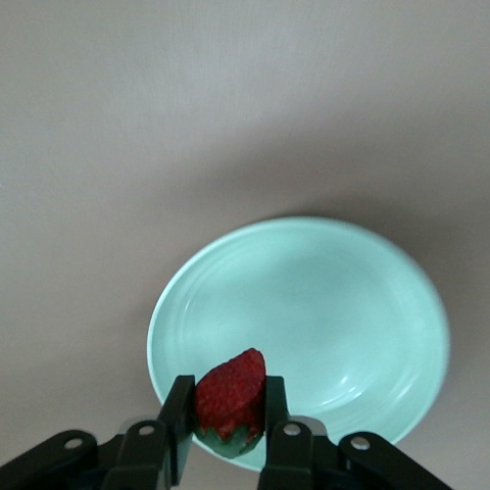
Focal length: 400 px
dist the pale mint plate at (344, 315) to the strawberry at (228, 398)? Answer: ~15.3 centimeters
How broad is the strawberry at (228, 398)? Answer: ~2.5 centimeters
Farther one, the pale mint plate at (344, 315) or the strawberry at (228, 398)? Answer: The pale mint plate
